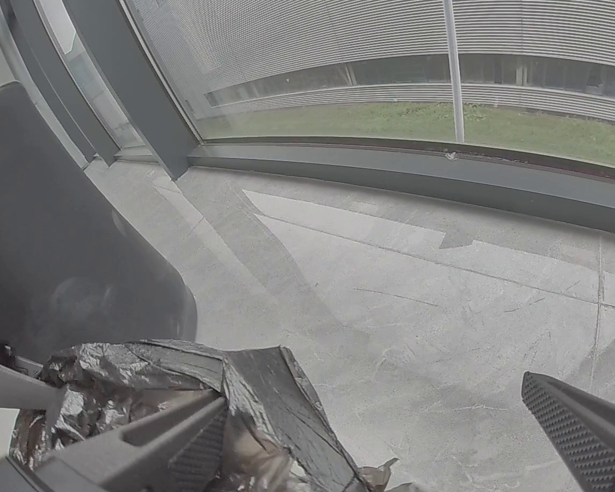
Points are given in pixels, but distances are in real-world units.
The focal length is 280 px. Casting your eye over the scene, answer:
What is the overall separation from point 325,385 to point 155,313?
0.254 metres

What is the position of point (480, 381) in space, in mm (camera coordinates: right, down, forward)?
(173, 147, 239)

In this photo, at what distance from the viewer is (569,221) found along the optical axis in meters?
0.283

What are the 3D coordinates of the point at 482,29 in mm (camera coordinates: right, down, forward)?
(206, -285, 252)

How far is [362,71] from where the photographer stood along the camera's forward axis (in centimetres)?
42.2

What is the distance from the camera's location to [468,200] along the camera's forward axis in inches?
15.32

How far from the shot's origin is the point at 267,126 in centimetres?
70.3

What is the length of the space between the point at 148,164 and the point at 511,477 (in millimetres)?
1690

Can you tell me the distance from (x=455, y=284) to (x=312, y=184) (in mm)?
381

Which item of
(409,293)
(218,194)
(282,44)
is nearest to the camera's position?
(409,293)

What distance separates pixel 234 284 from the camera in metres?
0.501

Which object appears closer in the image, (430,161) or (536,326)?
(536,326)

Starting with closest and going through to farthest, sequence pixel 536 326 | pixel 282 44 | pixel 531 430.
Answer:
1. pixel 531 430
2. pixel 536 326
3. pixel 282 44

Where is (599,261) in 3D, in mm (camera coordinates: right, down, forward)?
(371, 25, 233)

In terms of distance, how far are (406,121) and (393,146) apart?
59 mm

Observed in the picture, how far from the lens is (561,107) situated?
0.249 m

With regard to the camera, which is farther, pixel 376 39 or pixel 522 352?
pixel 376 39

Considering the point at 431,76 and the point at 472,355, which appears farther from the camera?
the point at 431,76

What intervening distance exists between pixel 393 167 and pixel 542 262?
0.288 m

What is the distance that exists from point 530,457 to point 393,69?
0.541 metres

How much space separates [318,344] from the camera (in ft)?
1.173

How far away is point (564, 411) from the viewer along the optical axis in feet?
0.162

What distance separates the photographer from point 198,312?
49.5 cm
